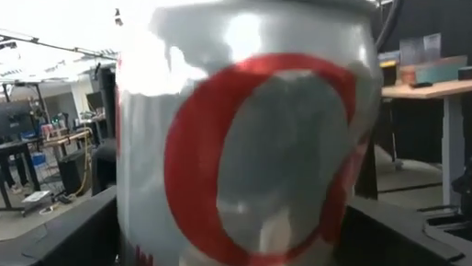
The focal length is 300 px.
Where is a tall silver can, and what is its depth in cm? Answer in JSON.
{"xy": [250, 75], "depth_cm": 5.7}
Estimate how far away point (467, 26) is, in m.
2.392
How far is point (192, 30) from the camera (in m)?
0.060
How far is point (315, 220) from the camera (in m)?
0.070
